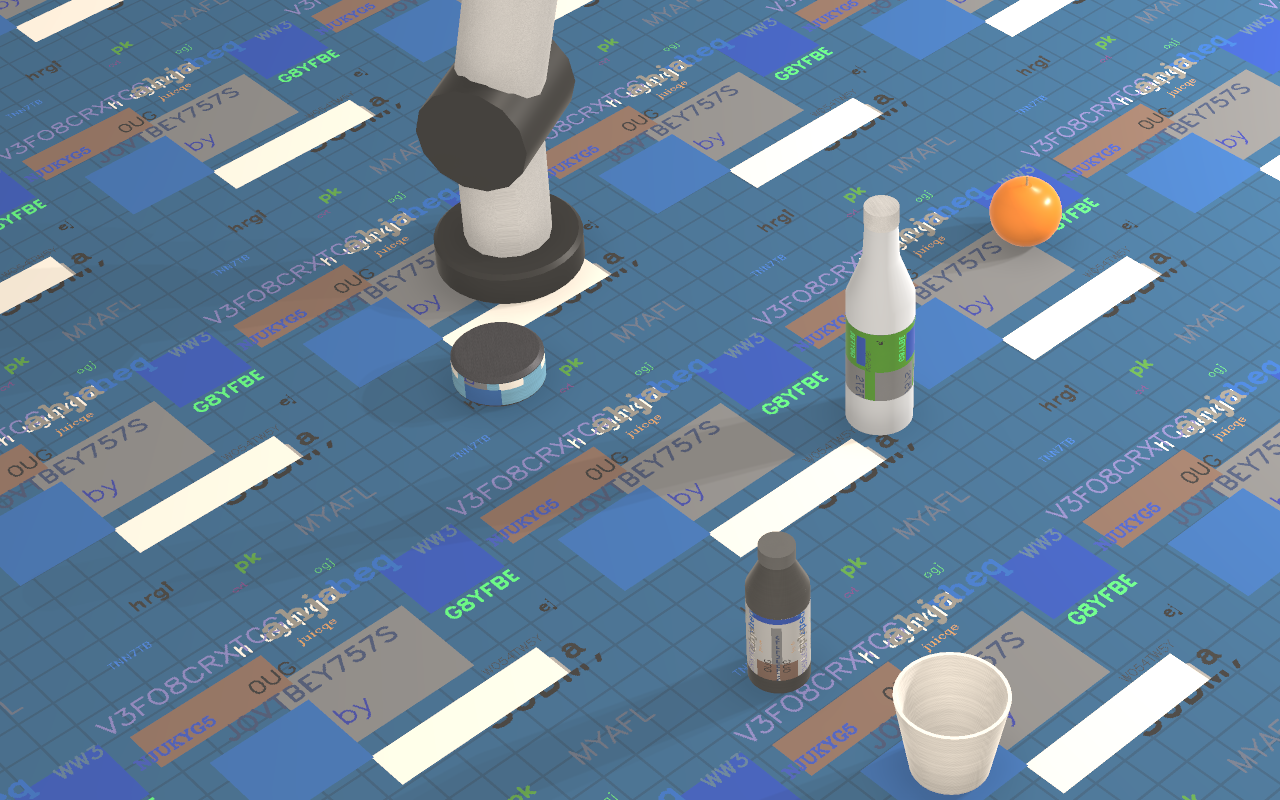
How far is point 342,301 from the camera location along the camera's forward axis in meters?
2.747

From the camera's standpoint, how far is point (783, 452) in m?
2.561

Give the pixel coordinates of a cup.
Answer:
(951, 719)

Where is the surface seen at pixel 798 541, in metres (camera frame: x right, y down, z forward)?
(0.134, 0.120, 2.476)

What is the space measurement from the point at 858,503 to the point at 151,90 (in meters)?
0.954

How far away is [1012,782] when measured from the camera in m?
2.264

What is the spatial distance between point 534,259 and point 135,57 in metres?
0.597

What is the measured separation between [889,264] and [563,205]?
1.422ft

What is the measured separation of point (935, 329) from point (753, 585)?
479 mm

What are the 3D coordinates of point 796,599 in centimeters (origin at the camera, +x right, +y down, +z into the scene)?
(12.2, 15.6, 228.3)

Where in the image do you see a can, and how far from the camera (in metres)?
(498, 364), 2.614 metres

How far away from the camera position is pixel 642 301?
2726 millimetres

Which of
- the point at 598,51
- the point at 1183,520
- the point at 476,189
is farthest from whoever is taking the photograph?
the point at 598,51

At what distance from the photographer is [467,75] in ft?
8.546

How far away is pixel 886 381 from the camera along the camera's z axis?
2531 mm

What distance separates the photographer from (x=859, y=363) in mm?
2526

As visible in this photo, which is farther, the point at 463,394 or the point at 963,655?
the point at 463,394

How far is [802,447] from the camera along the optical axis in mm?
2564

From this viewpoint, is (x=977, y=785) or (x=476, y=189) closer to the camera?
(x=977, y=785)
